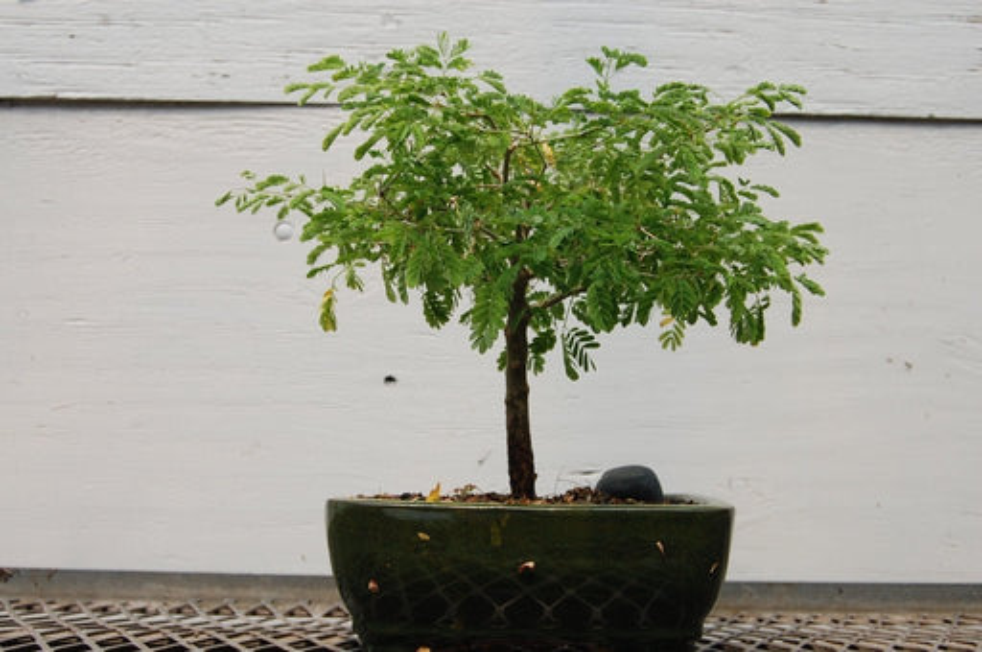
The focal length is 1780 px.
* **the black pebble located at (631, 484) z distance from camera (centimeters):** 111
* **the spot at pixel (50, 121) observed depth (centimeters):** 142
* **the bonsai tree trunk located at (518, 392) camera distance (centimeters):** 110
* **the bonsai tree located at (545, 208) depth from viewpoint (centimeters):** 102
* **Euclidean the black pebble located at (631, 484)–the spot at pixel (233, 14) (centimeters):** 54
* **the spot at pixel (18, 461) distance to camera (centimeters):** 139
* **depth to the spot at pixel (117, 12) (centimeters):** 142
